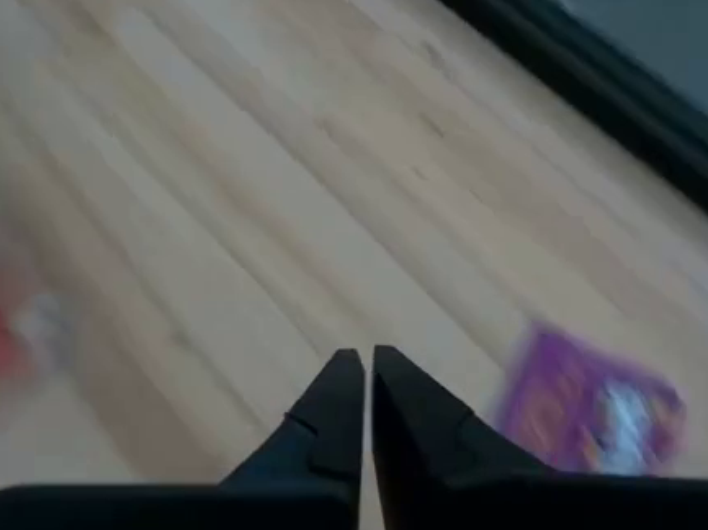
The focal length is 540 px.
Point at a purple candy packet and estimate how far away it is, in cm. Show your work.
Position in the image: (592, 413)
Edges: (514, 381), (673, 450)
Span in pixels = sqrt((673 - 514)^2 + (450 - 381)^2) = 173 px
Actual span: about 6.8 cm
Depth = focal length * actual span / span in pixels = 540 * 6.8 / 173 = 21.2 cm
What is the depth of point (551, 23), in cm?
27.8
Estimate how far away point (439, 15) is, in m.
0.30
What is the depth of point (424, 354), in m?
0.23
